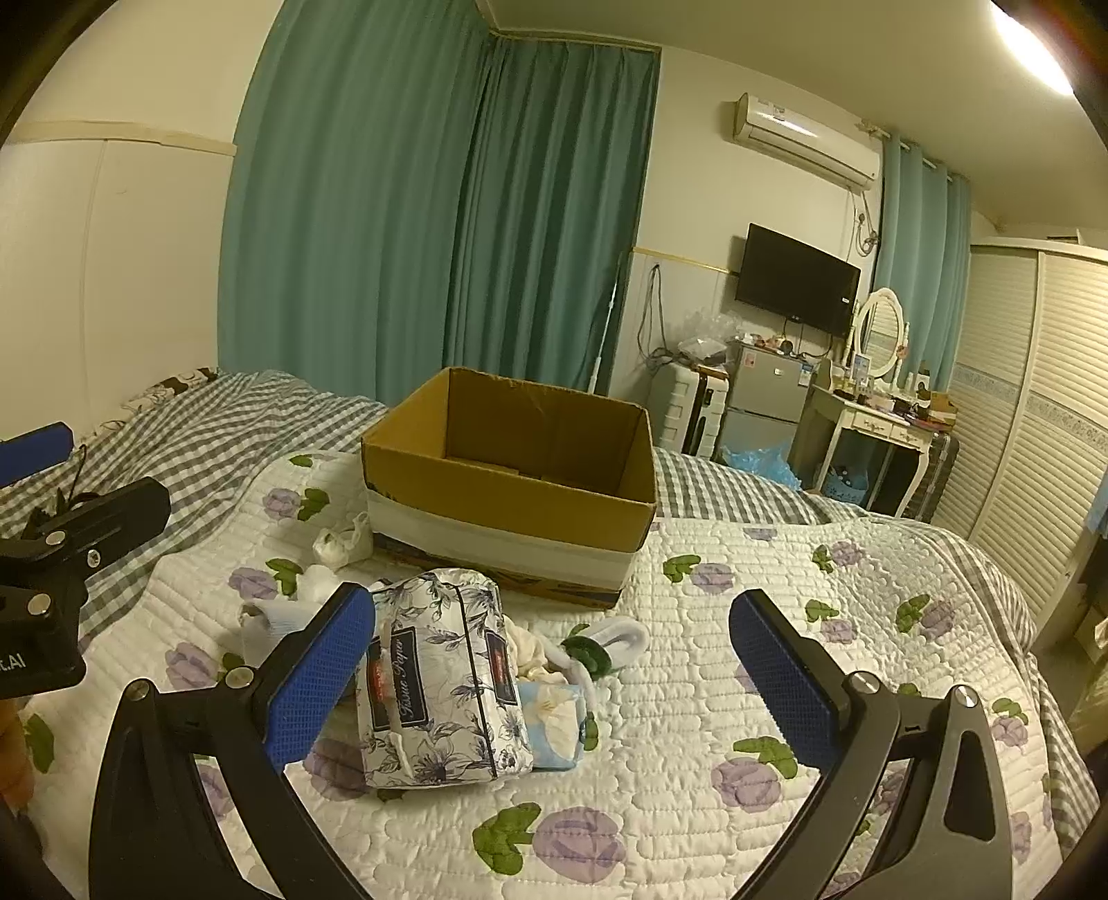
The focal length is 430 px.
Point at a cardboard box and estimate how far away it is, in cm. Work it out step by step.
Pixel: (525, 482)
Endpoints: (362, 449), (653, 513)
Span in pixels = √((653 - 362)² + (513 - 449)²) = 298 px
True span ≈ 21.5 cm
Distance = focal length × true span / span in pixels = 430 × 21.5 / 298 = 31.0 cm
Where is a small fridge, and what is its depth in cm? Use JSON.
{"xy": [767, 395], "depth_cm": 178.5}
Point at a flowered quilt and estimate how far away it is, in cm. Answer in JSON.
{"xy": [686, 782], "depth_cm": 19.7}
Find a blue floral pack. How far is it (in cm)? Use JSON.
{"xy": [440, 716], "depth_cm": 17.0}
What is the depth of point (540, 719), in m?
0.213
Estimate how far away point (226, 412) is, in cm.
43.6
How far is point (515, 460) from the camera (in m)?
0.493
